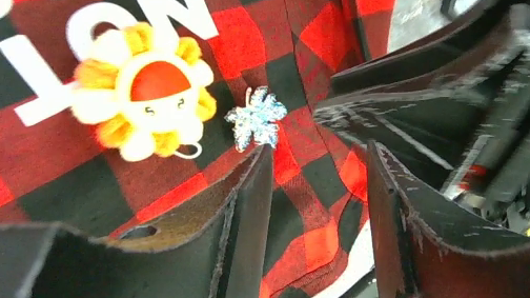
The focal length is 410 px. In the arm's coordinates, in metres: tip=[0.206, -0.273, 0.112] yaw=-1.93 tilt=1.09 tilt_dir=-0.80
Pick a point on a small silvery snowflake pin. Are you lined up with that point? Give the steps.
Small silvery snowflake pin: at (256, 118)
Where the gripper would land if it went straight down: (204, 145)
Error right in the image ≈ 0.030 m
Error up in the image ≈ 0.016 m
Image right, in the arm's axes = (cos(yaw), sin(yaw)) = (cos(-1.93), sin(-1.93)) = (-0.352, -0.936)
Image up, in the arm's axes = (-sin(yaw), cos(yaw)) = (0.936, -0.352)
Move = error right · image right + error up · image up = 0.030 · (-0.352, -0.936) + 0.016 · (0.936, -0.352) = (0.004, -0.034) m
Goal = tip + move = (0.206, -0.273) + (0.004, -0.034) = (0.210, -0.307) m
Length of the move = √(0.004² + (-0.034)²) = 0.034 m
Lined up (within 0.02 m)? 0.034 ≥ 0.02, so no
